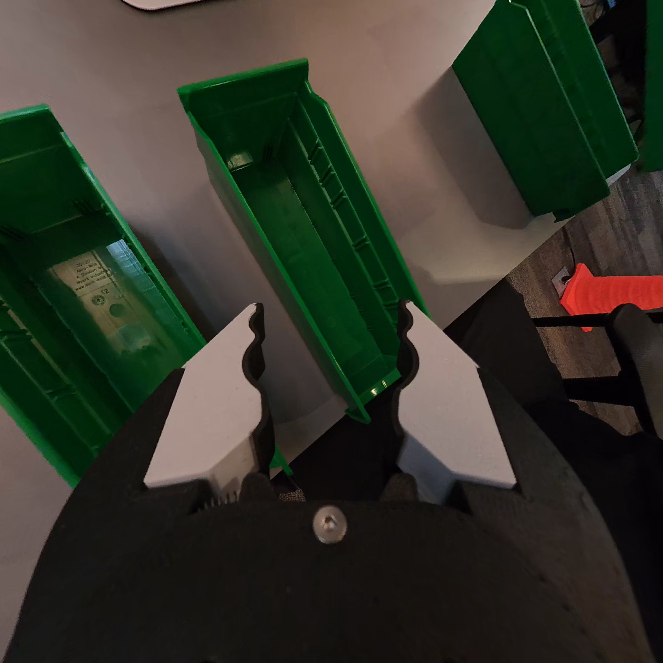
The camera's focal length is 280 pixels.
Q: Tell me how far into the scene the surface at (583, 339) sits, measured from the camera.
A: Approximately 165.4 cm.
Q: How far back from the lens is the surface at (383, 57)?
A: Approximately 36.5 cm.
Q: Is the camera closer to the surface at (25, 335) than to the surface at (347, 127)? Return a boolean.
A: True
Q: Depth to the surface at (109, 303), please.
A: Approximately 25.2 cm.
